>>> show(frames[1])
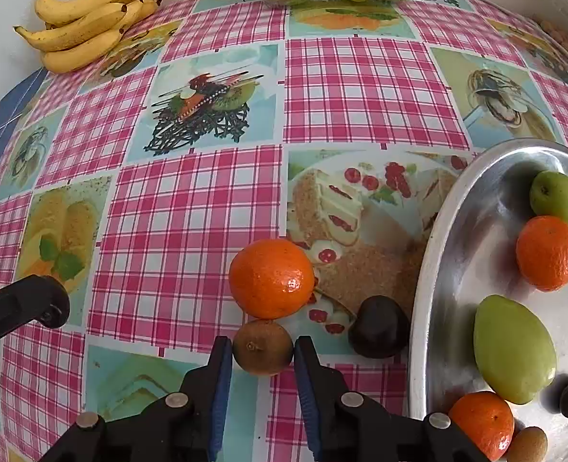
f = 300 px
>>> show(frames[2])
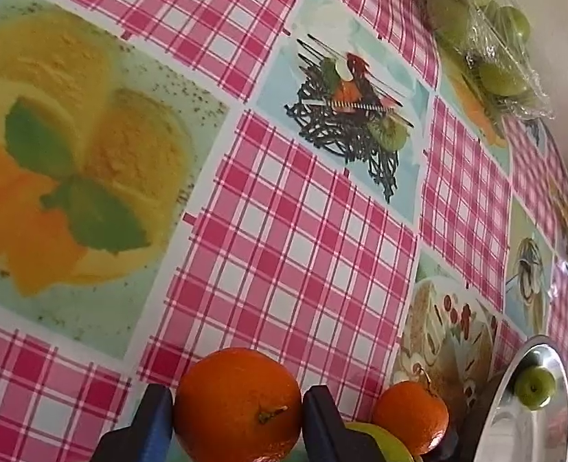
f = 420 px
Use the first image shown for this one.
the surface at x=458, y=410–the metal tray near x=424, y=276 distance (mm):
64
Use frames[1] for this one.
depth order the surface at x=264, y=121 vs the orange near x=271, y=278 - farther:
surface at x=264, y=121
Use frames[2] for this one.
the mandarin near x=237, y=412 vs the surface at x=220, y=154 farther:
surface at x=220, y=154
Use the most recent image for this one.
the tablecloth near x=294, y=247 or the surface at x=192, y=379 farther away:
tablecloth near x=294, y=247
